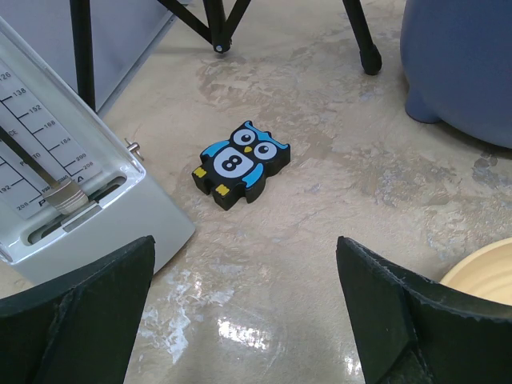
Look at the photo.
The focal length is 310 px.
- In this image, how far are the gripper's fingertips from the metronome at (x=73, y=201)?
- 0.089m
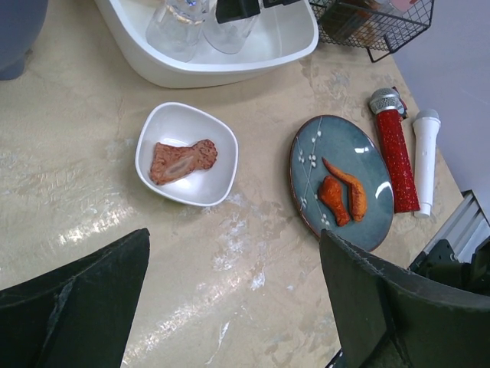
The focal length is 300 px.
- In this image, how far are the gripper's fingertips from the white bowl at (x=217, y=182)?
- 0.195m
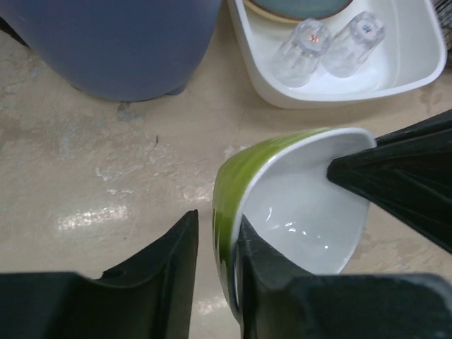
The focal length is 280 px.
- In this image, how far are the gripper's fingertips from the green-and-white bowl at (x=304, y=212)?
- 0.064m
